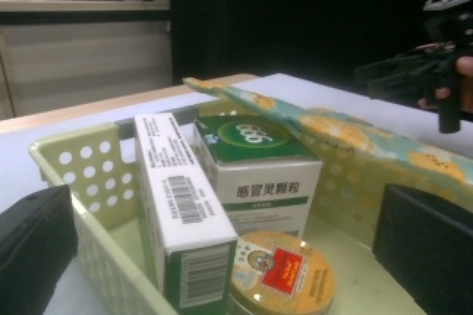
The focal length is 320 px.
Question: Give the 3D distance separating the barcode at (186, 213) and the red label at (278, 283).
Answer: 9.6 cm.

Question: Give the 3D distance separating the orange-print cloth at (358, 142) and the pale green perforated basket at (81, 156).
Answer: 18.8 cm.

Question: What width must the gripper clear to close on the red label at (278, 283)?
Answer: 1.7 cm.

